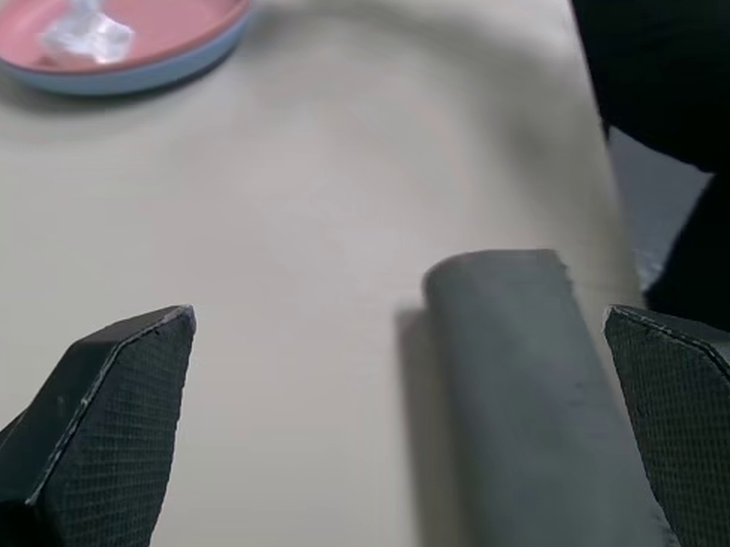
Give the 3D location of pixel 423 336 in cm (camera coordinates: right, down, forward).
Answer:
(2.5, 2.7, 25.5)

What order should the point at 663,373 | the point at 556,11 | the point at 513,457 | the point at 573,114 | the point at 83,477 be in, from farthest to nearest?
the point at 556,11 > the point at 573,114 > the point at 513,457 > the point at 663,373 > the point at 83,477

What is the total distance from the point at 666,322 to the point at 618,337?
0.011m

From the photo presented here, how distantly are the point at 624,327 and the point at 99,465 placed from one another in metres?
0.080

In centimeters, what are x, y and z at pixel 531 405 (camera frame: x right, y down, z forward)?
(5.5, 4.3, 19.6)

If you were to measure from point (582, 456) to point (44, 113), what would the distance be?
1.268ft

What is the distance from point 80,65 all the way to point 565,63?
13.31 inches

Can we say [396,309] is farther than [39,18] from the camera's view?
No

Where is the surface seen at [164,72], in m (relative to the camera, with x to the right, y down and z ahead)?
(-0.133, -0.133, 0.388)

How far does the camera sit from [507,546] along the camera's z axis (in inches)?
6.53

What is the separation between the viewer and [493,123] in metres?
0.370

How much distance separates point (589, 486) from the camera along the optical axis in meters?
0.175

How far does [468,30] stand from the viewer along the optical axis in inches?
17.94

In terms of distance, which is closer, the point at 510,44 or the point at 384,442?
the point at 384,442

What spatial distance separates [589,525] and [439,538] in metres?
0.051

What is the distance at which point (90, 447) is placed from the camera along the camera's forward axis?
0.209 feet

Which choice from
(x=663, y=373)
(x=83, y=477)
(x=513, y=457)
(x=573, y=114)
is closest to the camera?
(x=83, y=477)

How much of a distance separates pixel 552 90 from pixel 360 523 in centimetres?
31.1

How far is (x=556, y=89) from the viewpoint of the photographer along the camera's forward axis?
39.8 centimetres

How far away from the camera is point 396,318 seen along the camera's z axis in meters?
0.262

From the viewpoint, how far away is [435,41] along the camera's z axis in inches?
17.43

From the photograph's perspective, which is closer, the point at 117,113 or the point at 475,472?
the point at 475,472

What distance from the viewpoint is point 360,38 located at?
447 millimetres
